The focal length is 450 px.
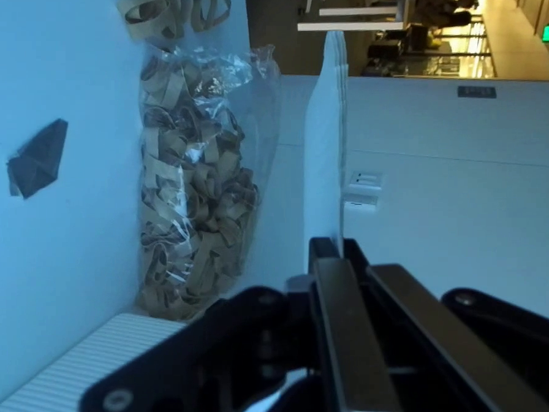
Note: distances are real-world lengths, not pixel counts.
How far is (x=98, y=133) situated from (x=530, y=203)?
1412 mm

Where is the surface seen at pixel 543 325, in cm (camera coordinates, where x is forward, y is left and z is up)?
(11.3, -6.5, -2.9)

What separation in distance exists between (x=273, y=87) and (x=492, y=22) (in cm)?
649.6

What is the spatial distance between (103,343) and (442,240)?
3.687ft

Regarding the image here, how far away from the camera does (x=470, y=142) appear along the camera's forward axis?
6.073 feet

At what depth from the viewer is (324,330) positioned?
0.097 meters

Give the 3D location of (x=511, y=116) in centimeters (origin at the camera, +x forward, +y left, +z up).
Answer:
(203.2, -104.4, 39.4)

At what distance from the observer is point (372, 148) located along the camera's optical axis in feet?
6.277

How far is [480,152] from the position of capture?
1.764 metres

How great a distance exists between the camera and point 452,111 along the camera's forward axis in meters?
2.168

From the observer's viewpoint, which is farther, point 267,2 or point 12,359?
point 267,2

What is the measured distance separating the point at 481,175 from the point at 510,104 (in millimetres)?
781

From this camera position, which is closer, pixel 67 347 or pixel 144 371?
pixel 144 371

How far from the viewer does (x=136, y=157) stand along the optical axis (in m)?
0.411

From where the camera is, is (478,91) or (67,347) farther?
(478,91)

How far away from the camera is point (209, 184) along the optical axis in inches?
16.91

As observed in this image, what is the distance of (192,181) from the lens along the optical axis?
412 mm
